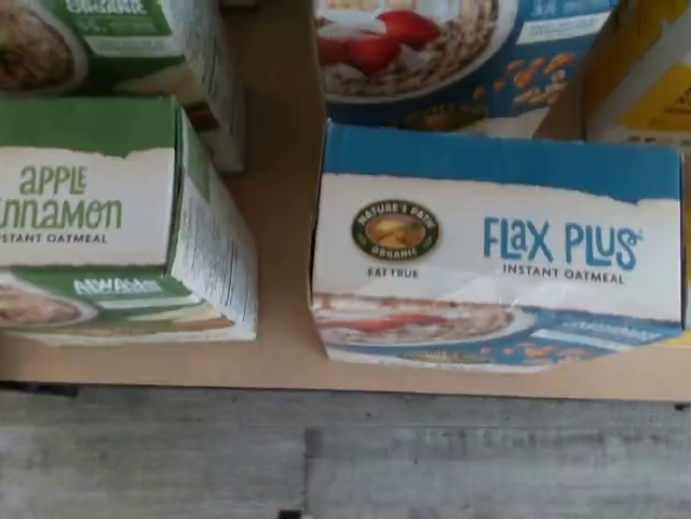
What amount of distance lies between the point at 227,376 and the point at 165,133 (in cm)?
21.9

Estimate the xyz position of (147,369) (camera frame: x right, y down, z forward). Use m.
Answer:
(-0.131, 0.062, 0.413)

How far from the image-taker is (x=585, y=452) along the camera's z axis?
1.558 feet

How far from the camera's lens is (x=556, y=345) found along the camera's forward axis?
0.893 feet

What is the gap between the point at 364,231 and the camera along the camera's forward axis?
0.216m

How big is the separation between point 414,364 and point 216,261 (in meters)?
0.153

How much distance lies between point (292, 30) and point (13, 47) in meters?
0.212

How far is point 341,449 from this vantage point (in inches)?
18.76

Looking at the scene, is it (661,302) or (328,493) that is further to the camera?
(328,493)

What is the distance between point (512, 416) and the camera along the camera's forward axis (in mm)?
480

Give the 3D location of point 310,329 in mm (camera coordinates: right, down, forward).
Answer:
(-28, 37, 414)

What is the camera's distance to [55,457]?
47.9 cm

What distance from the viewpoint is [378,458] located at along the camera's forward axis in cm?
47.5

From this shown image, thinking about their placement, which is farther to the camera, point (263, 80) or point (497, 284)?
point (263, 80)

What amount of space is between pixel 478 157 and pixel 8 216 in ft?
0.522

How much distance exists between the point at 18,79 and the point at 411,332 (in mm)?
219

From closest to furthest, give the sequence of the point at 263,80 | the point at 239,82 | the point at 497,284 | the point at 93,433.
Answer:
the point at 497,284
the point at 239,82
the point at 263,80
the point at 93,433

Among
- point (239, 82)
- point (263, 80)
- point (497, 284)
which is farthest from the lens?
point (263, 80)

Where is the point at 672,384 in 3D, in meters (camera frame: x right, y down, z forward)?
(0.199, 0.071, 0.412)

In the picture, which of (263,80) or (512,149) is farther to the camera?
(263,80)

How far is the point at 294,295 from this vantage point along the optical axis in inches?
16.41

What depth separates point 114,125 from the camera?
0.227 metres

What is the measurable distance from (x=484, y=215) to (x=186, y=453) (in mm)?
345
